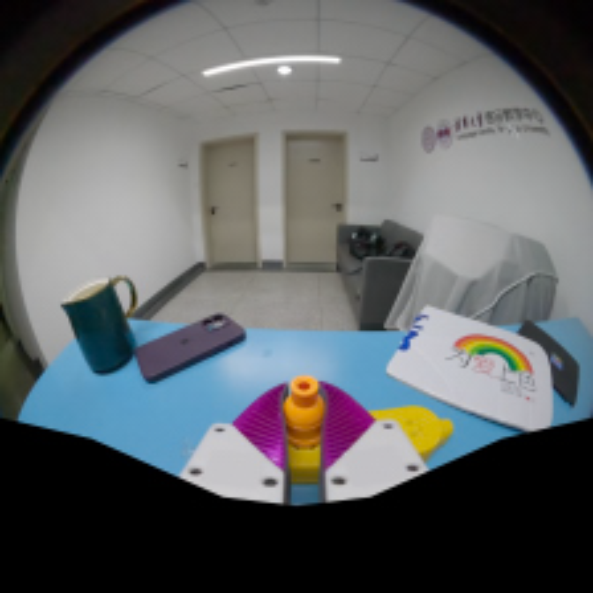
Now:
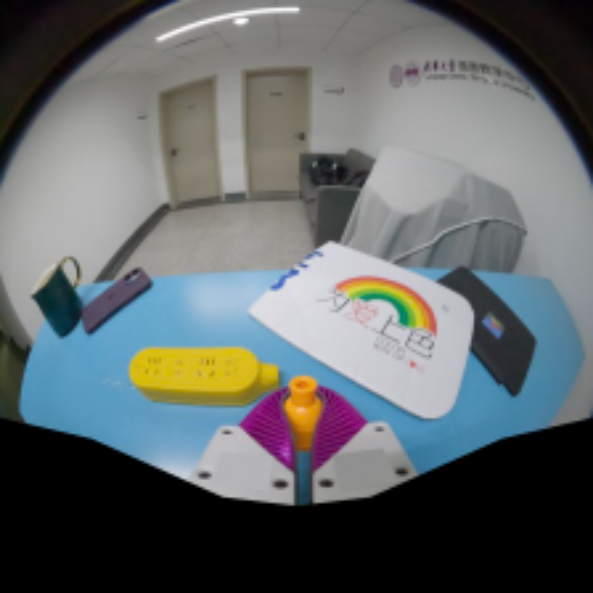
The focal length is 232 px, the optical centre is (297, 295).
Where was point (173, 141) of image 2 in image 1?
[213, 198]
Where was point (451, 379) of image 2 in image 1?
[548, 402]
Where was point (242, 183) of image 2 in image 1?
[279, 252]
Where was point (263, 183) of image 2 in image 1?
[300, 254]
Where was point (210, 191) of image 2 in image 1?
[247, 257]
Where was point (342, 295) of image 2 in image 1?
[463, 352]
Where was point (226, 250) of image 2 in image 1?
[265, 317]
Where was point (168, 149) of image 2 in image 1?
[207, 206]
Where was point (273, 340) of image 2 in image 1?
[422, 400]
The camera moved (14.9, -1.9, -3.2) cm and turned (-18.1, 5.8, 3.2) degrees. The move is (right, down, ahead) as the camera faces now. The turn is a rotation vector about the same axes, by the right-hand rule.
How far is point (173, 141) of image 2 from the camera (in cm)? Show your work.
In image 1: (213, 198)
Lens distortion: too large to triangulate
Estimated depth ≈ 247.8 cm
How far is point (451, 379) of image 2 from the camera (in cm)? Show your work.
In image 1: (548, 402)
Lens distortion: too large to triangulate
Estimated depth ≈ 21.0 cm
